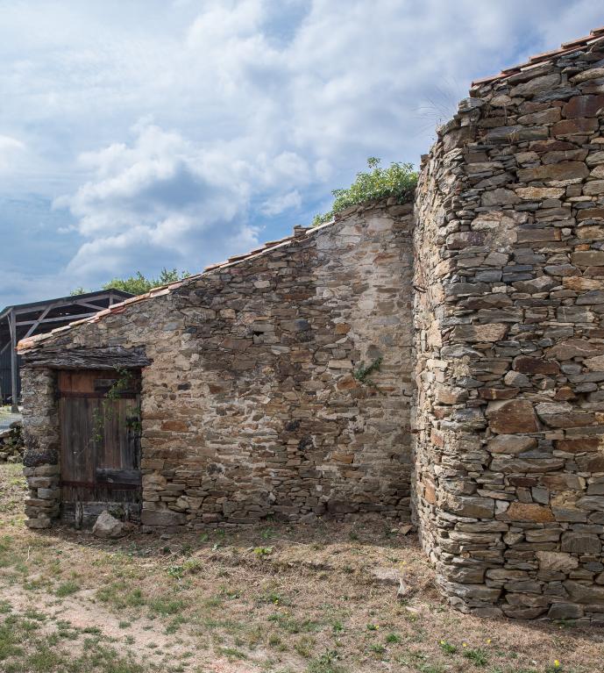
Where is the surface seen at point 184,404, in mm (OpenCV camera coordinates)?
(-1684, 968, 7570)

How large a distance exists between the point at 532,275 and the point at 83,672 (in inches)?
202

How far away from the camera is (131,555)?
686 centimetres

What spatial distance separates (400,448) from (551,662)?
317 cm

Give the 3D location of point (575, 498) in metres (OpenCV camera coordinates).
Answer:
(2.52, 1.50, 4.87)

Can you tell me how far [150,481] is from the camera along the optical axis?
7.61m

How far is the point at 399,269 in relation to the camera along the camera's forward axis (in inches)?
287

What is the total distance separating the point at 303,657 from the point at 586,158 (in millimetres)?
5124

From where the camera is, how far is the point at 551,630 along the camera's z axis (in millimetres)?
4777

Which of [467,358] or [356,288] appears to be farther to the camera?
[356,288]

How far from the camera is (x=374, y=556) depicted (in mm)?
6145

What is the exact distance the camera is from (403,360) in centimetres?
721

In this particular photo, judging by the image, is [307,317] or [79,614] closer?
[79,614]

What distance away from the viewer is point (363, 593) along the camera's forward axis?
217 inches

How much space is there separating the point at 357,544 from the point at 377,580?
848mm

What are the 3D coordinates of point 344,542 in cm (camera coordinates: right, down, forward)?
(52, 256, 657)

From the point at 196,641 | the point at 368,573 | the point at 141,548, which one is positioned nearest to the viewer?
the point at 196,641

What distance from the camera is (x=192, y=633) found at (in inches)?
193

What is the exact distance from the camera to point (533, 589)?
4.92 meters

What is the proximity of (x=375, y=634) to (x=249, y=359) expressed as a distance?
3851 mm

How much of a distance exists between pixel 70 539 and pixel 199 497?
76.6 inches

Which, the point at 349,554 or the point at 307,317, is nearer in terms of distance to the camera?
the point at 349,554

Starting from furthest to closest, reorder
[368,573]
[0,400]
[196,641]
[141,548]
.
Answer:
[0,400], [141,548], [368,573], [196,641]
